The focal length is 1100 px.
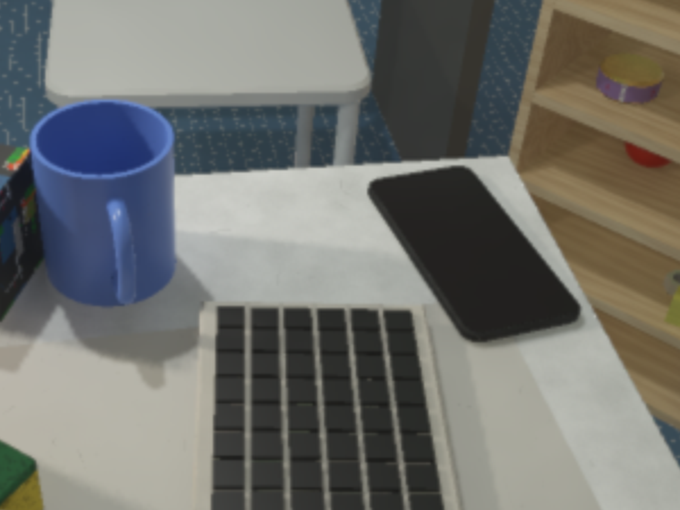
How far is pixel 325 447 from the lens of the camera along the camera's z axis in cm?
55.0

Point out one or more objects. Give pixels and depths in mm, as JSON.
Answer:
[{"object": "phone", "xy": [472, 255], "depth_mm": 690}]

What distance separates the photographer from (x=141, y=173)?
591 mm

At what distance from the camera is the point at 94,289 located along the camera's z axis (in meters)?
0.630

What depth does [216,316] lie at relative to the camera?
61.5 cm
